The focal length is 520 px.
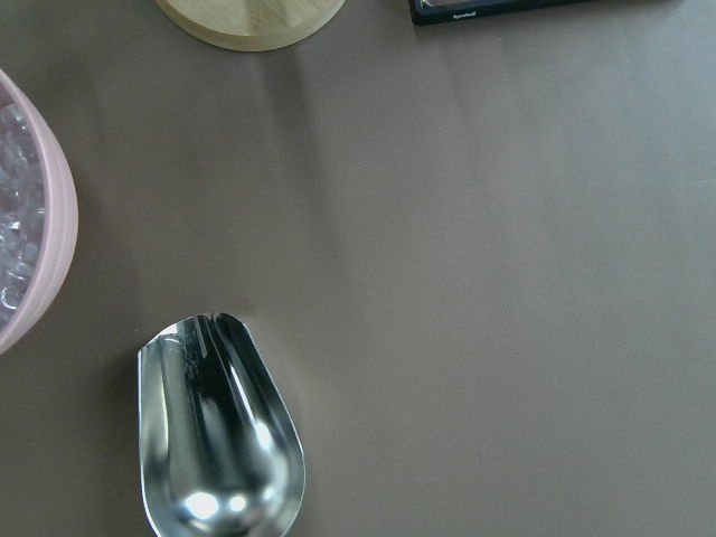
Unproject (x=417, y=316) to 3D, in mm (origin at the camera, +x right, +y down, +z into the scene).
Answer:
(40, 33, 352)

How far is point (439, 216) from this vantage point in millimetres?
354

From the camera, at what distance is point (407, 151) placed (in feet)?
1.160

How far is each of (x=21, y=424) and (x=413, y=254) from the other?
283 millimetres

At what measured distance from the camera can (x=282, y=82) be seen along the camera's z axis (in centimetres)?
35.0

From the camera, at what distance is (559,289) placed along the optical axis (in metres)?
0.356

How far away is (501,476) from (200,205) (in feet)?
0.900

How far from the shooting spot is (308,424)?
0.349 metres

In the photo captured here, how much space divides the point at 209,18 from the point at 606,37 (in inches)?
10.69

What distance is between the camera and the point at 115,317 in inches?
13.52

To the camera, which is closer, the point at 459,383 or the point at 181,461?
the point at 181,461

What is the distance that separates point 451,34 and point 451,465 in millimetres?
296

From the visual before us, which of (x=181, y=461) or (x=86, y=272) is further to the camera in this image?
(x=86, y=272)

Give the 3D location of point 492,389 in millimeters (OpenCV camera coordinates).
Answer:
(91, 84, 353)

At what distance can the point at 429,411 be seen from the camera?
0.351 m

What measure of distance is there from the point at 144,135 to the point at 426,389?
0.837 feet

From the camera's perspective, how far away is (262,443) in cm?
31.9

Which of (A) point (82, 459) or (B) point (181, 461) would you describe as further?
(A) point (82, 459)

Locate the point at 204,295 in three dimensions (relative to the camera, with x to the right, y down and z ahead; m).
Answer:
(-0.104, 0.019, 0.346)

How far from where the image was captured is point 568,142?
358mm

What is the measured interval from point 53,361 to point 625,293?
0.390 metres
